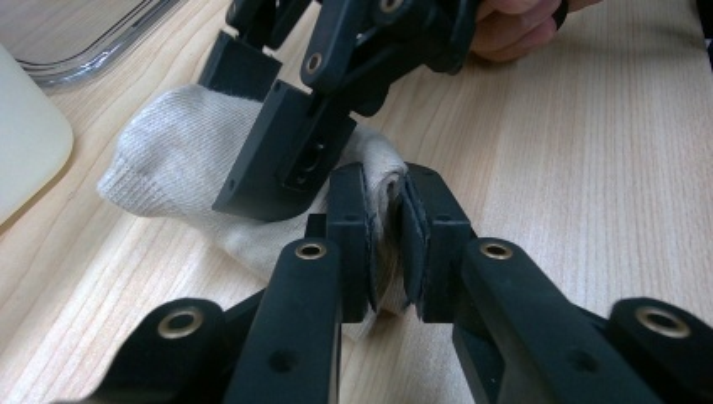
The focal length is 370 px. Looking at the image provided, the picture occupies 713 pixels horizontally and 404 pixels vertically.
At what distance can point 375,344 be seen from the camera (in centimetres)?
10.7

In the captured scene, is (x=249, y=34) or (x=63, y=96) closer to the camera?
(x=249, y=34)

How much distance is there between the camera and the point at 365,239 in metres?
0.078

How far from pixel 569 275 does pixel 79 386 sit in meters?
0.152

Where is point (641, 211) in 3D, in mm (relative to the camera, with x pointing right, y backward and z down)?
(98, -125, 3)

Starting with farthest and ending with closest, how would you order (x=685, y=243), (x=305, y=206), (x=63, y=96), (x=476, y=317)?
1. (x=63, y=96)
2. (x=685, y=243)
3. (x=305, y=206)
4. (x=476, y=317)

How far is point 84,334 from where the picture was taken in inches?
4.50

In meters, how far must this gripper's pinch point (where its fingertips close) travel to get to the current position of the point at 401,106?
0.065

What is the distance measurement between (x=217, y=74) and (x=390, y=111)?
0.232ft

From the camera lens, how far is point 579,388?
44 mm

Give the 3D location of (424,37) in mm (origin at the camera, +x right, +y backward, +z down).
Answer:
(14, -75, -34)

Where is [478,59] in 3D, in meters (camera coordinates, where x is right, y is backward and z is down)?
(0.058, -0.173, -0.068)

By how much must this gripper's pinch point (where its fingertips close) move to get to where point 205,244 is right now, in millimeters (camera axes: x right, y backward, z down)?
(-63, -17, 13)

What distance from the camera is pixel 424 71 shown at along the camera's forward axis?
171 mm

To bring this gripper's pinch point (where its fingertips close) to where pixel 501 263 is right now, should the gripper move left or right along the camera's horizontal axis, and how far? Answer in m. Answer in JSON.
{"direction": "right", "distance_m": 0.017}

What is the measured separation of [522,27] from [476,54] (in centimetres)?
3.6

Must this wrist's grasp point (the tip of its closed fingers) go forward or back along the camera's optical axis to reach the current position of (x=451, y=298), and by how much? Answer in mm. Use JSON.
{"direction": "back", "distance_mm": 31}

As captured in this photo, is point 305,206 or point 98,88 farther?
point 98,88

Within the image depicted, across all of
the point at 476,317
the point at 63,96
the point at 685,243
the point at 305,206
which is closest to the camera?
the point at 476,317

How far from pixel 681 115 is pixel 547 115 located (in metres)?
0.053

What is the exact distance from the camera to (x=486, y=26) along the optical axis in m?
0.142

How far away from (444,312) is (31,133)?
15.8 centimetres

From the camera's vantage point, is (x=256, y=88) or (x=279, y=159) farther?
(x=256, y=88)

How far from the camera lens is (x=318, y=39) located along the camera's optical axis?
0.268ft

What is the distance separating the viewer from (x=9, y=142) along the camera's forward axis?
5.01 inches

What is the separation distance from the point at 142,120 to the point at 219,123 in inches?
0.78

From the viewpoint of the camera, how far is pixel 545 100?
15.6 cm
